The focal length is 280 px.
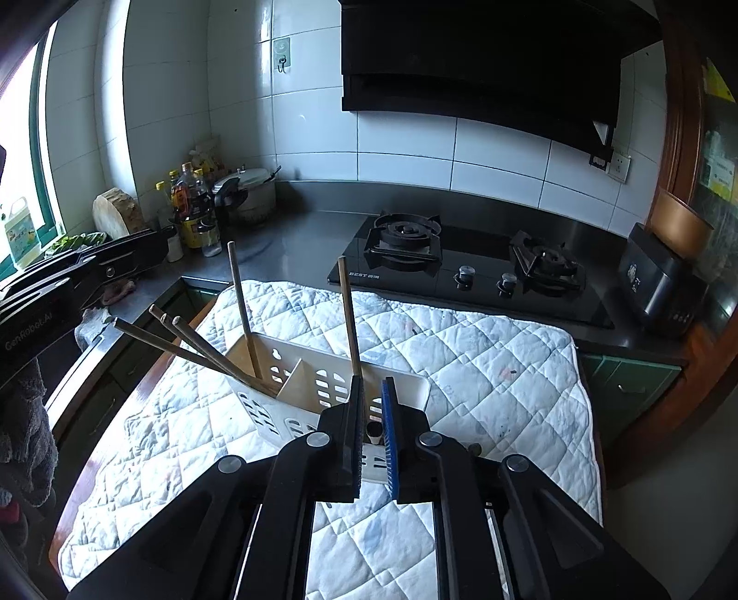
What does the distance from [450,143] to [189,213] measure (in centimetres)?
86.9

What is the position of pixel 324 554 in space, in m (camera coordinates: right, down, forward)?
(-0.047, 0.259, 0.223)

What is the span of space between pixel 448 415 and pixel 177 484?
387 millimetres

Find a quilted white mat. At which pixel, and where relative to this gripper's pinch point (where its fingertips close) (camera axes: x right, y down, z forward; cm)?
(485, 369), offset (18.7, 5.2, 29.6)

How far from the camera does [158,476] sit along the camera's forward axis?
0.868 ft

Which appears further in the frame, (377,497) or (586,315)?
(586,315)

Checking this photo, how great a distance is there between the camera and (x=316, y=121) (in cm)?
83.1

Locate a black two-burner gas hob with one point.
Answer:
(461,263)

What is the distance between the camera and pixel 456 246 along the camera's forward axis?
2.650ft

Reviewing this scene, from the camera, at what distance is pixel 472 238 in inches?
33.73

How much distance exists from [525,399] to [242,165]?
4.049ft

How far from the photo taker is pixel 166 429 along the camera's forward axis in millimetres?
324

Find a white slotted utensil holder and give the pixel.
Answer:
[322,383]

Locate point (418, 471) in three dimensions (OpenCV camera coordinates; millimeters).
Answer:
(14, 45, 72)

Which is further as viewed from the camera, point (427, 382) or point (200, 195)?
point (200, 195)

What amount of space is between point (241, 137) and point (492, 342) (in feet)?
3.773

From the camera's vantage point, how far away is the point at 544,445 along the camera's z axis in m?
0.313

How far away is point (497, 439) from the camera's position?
33.1 cm

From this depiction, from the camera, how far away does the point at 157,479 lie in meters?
0.259

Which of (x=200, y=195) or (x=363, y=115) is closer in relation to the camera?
(x=200, y=195)
